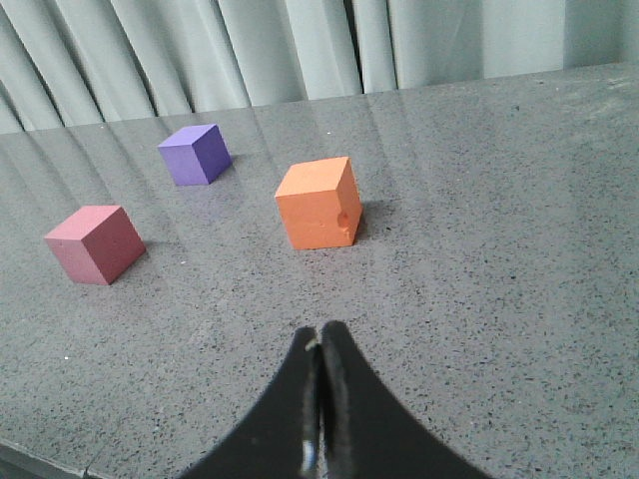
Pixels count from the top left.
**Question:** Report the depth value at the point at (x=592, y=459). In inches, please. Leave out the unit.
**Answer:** 9.7

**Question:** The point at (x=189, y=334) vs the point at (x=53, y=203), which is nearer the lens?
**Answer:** point at (x=189, y=334)

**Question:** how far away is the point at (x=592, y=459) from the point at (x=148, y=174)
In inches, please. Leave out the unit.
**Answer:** 25.4

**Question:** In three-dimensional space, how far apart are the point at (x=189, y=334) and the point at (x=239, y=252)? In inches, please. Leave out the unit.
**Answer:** 4.2

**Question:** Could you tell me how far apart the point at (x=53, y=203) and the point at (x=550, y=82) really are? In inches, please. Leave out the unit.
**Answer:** 27.8

